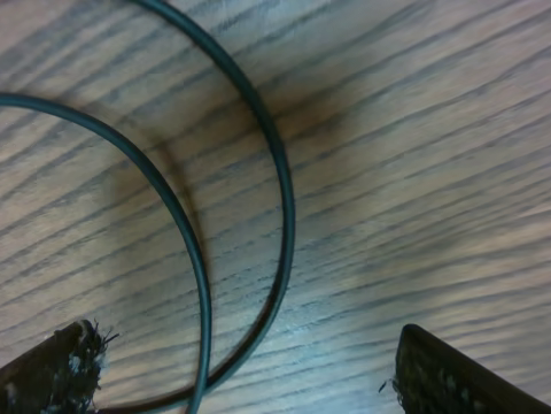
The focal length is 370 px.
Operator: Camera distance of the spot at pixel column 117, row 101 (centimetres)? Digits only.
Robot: 11.5
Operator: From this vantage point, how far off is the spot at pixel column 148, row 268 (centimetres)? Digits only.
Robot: 13.3
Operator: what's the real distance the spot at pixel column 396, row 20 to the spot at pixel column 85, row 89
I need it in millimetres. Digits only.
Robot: 97
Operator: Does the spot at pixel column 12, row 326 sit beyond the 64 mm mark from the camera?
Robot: Yep.
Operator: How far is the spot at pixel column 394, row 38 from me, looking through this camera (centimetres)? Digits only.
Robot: 11.3
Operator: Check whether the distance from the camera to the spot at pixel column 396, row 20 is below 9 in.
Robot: Yep.
